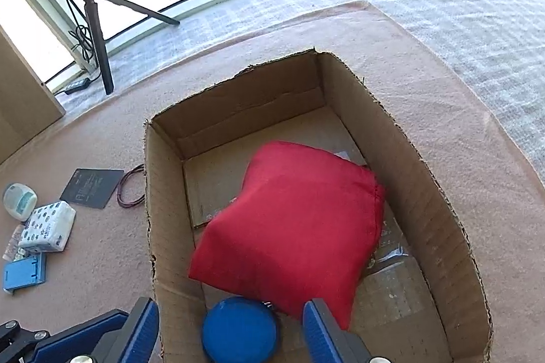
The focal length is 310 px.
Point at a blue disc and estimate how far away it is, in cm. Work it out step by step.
Location: (240, 339)
Opposite edges: (201, 334), (280, 334)
Apparent size = 280 - 201 = 79 px
Actual size ~ 5.1 cm
Depth = focal length * actual size / apparent size = 310 * 5.1 / 79 = 20.0 cm
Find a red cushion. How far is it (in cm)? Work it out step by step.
Location: (290, 224)
Opposite edges: (229, 204), (370, 256)
Apparent size = sqrt((370 - 229)**2 + (256 - 204)**2) = 150 px
Actual size ~ 9.2 cm
Depth = focal length * actual size / apparent size = 310 * 9.2 / 150 = 19.0 cm
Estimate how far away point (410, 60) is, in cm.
26.3
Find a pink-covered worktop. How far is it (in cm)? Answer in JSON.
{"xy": [109, 277], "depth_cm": 27.5}
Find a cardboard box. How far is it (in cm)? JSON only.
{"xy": [427, 197], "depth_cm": 15.2}
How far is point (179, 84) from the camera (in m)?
0.371
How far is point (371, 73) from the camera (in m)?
0.273
